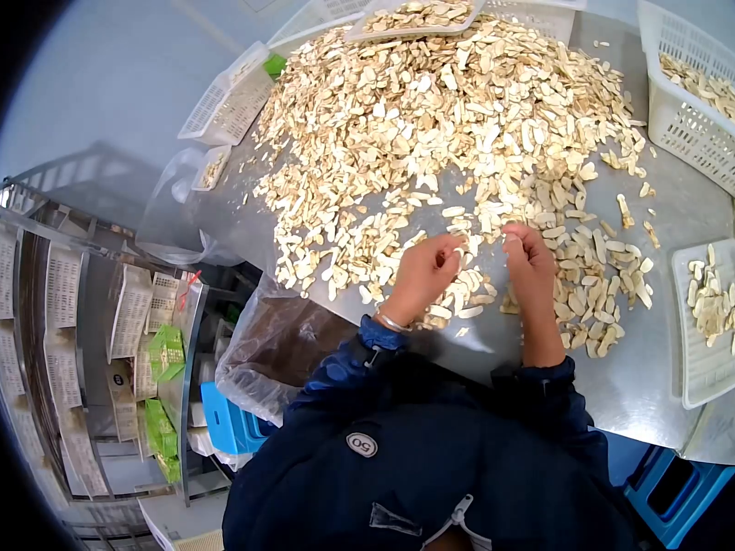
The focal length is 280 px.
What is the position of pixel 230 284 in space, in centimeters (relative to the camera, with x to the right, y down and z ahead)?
(-122.0, 8.4, 227.9)

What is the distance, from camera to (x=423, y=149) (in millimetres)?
520

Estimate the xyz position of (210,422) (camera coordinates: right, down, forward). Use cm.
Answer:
(-86.8, 77.0, 118.4)

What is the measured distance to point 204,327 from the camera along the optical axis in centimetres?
177.1

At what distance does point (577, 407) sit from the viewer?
0.826ft

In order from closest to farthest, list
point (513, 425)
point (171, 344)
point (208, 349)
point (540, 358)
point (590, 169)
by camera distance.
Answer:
point (513, 425)
point (540, 358)
point (590, 169)
point (171, 344)
point (208, 349)

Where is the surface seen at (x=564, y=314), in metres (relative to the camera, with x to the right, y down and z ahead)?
(0.291, 0.060, 0.342)

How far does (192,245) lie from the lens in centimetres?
146.8

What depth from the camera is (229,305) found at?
204.5 cm

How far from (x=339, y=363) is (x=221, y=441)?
129.3 cm

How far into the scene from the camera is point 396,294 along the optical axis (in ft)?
1.242

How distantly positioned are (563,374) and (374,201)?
0.462 m

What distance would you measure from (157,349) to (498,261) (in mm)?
1762

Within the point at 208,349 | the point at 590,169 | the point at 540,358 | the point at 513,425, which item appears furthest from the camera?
the point at 208,349

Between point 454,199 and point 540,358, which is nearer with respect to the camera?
point 540,358

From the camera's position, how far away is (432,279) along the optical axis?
1.207ft

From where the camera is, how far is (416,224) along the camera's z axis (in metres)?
0.503

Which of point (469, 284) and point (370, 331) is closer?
point (370, 331)

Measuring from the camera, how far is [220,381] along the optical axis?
72.5 cm

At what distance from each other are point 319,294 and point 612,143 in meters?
0.679

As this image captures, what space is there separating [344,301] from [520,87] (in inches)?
20.33

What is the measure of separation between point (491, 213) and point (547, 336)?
229mm
